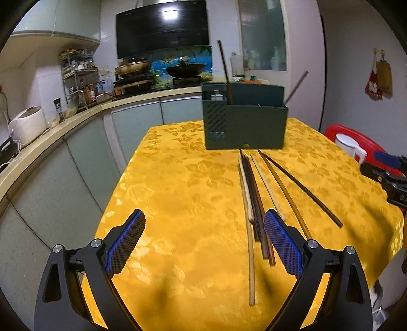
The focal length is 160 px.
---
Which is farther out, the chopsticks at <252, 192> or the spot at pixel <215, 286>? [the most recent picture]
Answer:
the chopsticks at <252, 192>
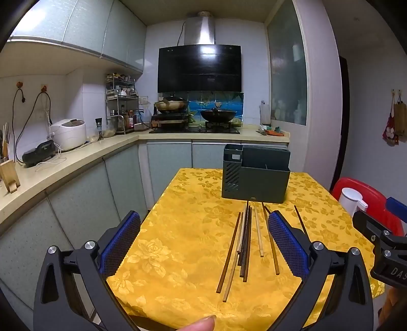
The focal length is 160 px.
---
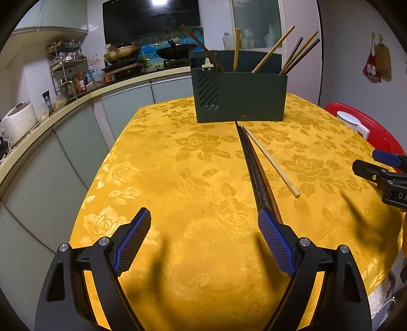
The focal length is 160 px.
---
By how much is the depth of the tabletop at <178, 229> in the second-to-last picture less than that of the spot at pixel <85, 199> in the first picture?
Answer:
295 millimeters
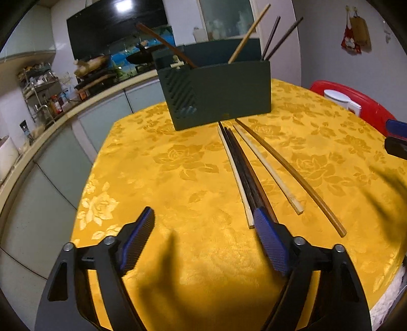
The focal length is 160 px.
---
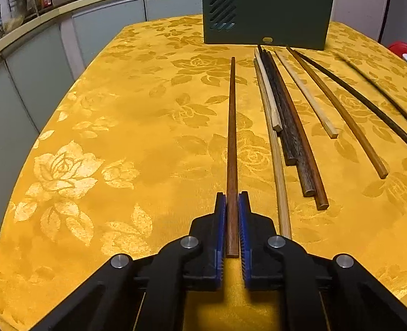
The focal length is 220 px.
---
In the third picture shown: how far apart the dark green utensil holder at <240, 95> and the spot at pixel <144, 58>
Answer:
1352 millimeters
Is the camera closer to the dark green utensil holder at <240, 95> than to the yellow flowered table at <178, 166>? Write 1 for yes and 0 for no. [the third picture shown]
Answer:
0
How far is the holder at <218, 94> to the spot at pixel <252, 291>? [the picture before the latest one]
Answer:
291 millimeters
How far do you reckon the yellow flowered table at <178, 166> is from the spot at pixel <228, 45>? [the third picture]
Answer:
1443 millimeters
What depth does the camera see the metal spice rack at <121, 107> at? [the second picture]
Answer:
1288 millimeters
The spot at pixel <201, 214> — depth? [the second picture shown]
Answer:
427 millimeters
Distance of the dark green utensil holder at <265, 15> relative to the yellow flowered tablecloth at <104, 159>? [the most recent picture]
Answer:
300 millimeters
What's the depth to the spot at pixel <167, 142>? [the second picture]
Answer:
1170 millimeters
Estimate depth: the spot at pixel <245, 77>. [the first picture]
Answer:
1290 millimeters
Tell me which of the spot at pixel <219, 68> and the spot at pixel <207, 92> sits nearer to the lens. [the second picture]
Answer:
the spot at pixel <219, 68>
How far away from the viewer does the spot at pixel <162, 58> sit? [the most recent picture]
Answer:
291 millimeters
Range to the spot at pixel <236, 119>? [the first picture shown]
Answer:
346 millimeters
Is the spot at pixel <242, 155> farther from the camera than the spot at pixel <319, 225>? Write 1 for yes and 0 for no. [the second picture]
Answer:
1
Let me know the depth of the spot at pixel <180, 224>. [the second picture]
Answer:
383 millimeters
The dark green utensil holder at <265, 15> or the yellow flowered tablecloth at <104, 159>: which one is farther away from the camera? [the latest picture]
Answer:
the dark green utensil holder
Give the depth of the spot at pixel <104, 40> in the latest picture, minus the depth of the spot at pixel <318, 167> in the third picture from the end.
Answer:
655 millimeters
